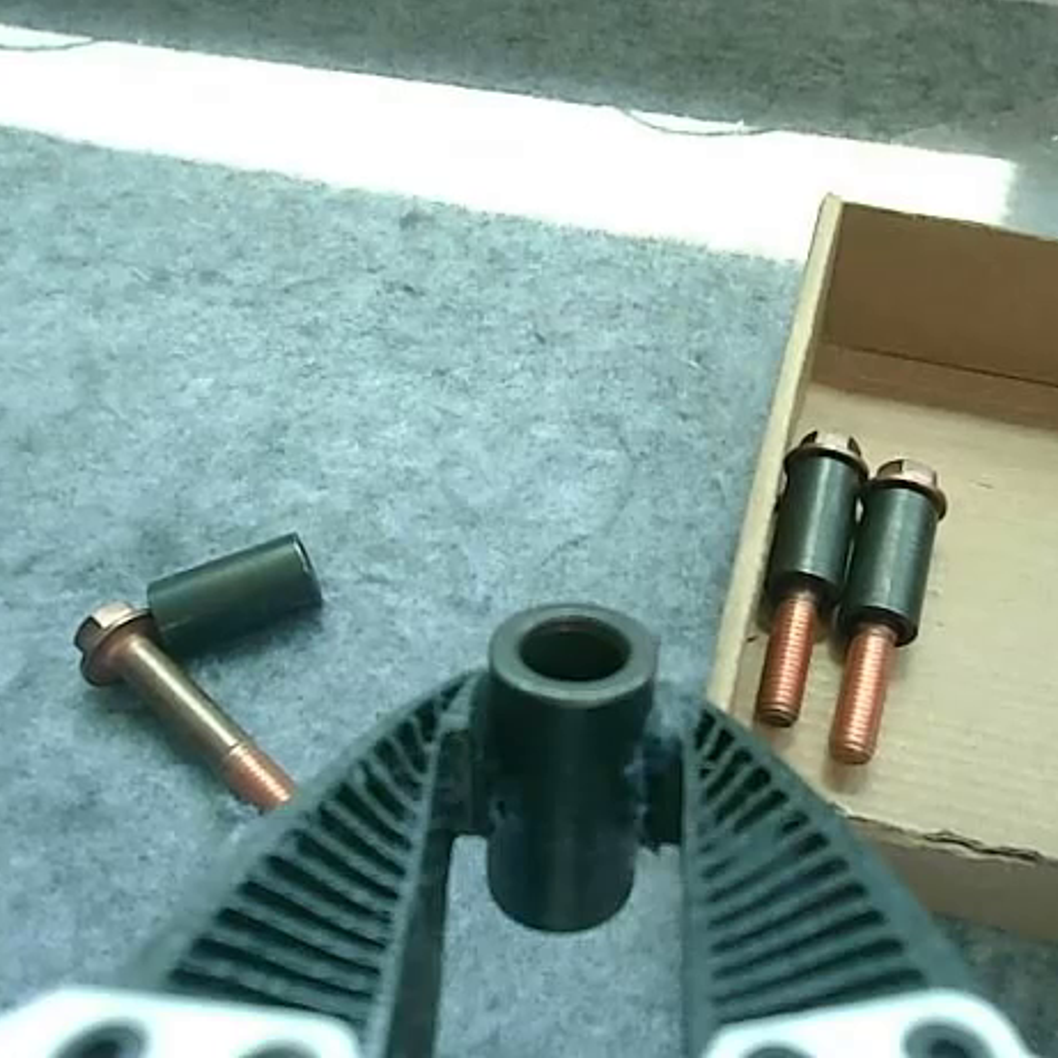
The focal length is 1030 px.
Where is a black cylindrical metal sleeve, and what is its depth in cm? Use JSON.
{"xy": [533, 730], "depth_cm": 10.9}
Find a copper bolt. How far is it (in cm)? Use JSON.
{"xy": [115, 639], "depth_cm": 22.3}
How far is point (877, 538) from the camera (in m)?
0.24
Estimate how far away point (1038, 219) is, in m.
0.33
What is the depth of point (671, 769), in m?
0.11
